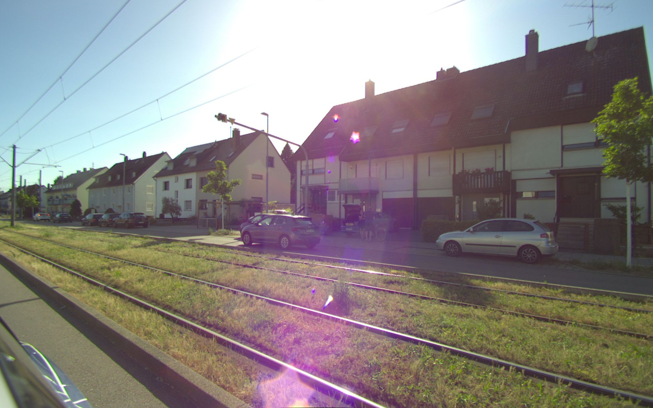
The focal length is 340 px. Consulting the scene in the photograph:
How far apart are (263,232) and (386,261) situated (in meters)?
5.81

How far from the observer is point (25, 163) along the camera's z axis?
1209 inches

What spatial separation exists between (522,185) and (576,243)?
15.4 feet

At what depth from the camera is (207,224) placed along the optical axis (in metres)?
30.5

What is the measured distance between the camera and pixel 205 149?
49.5 meters

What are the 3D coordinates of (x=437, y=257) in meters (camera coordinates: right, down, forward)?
(4.35, 2.00, 12.75)

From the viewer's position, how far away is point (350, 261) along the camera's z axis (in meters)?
11.2

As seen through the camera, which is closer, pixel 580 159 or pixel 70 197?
pixel 580 159

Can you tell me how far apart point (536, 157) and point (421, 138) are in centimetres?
692

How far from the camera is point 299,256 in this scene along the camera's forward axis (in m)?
11.2

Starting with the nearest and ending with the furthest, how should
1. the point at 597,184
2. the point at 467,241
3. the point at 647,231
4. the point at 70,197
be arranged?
the point at 467,241
the point at 647,231
the point at 597,184
the point at 70,197

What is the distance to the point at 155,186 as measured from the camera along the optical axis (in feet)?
191

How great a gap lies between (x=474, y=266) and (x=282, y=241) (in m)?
7.18

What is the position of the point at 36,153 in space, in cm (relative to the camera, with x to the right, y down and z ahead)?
(-2630, -444, 3128)

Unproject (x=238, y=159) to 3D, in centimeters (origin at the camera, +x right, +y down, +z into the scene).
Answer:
(-967, -488, 3963)

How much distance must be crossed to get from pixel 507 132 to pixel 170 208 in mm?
34458

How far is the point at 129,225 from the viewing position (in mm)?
32880

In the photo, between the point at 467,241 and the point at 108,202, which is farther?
the point at 108,202

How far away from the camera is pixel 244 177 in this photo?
132 ft

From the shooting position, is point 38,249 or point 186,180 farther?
point 186,180

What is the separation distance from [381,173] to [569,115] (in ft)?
38.6

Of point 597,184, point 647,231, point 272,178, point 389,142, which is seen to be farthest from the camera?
point 272,178

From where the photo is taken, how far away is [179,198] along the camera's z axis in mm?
45944
